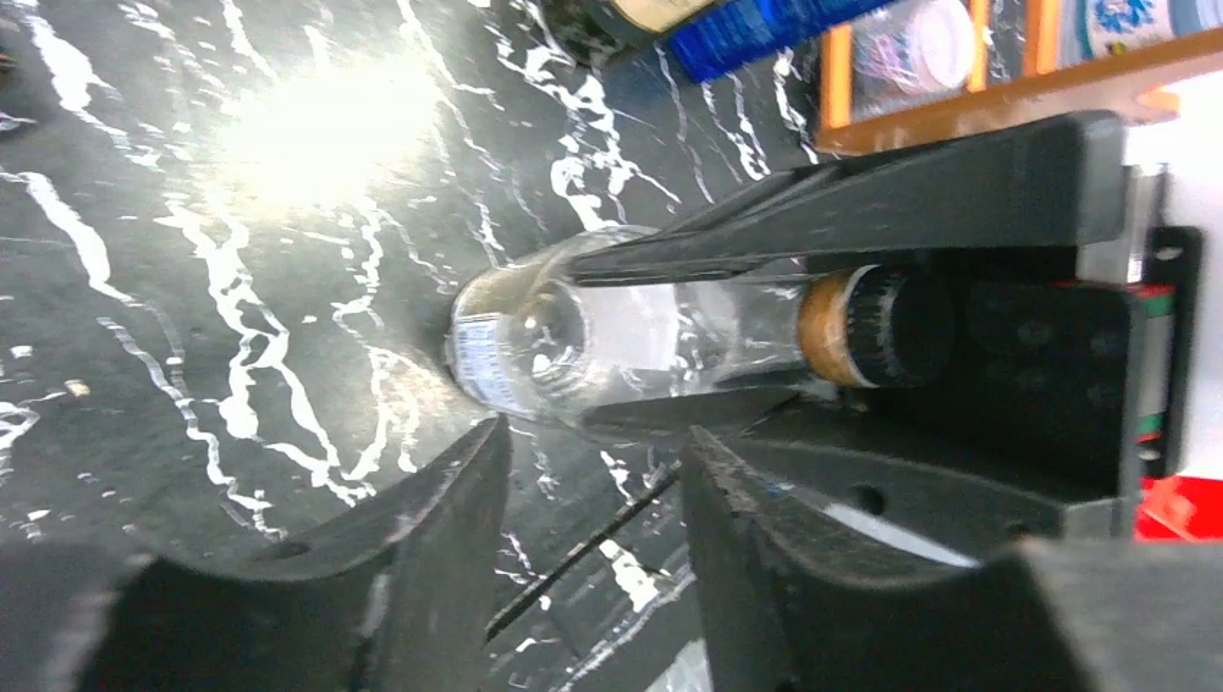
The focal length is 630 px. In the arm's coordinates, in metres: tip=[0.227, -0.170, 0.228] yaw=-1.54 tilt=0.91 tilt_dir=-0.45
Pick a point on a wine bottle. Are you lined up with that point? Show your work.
Wine bottle: at (577, 339)
Going straight down, the gripper lands at: (388, 348)
Offset right in the picture ≈ 0.021 m
Offset up in the picture ≈ 0.016 m
Picture right, in the arm's axes = (cos(yaw), sin(yaw)) = (cos(-1.54), sin(-1.54)) = (0.031, -1.000)
Picture up, in the arm's axes = (-sin(yaw), cos(yaw)) = (1.000, 0.031)
Move = offset right × picture right + offset up × picture up = 0.021 × (0.031, -1.000) + 0.016 × (1.000, 0.031) = (0.017, -0.021) m
Target = tip + move = (0.227, -0.170) + (0.017, -0.021) = (0.244, -0.191) m
Length of the move = √(0.017² + (-0.021)²) = 0.027 m
Lined up (within 0.02 m)? 0.027 ≥ 0.02, so no
